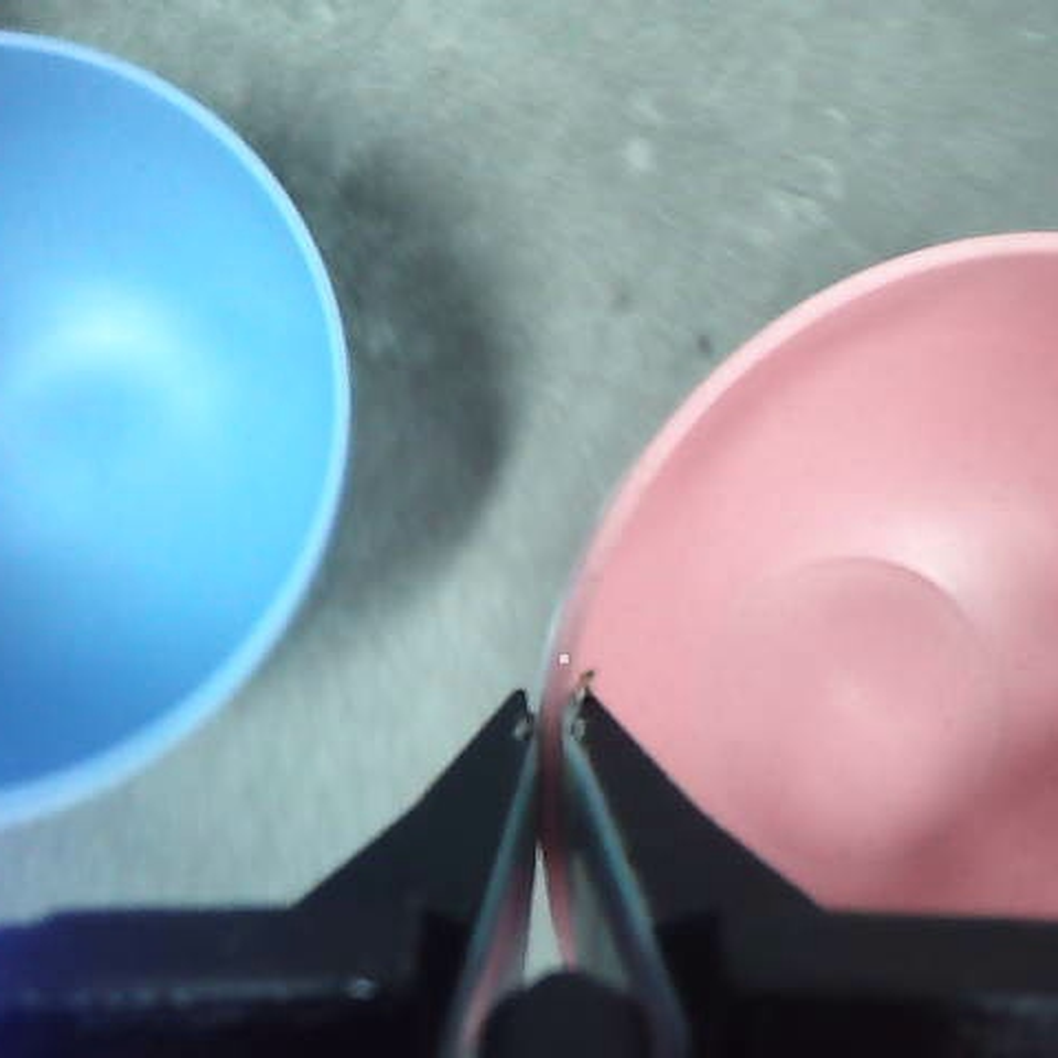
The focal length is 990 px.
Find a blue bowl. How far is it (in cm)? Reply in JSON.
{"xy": [58, 422], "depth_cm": 24.5}
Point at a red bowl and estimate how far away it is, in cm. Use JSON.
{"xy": [929, 618], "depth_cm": 17.8}
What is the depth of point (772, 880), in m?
0.085
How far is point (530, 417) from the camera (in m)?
0.262
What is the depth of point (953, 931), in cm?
5.8
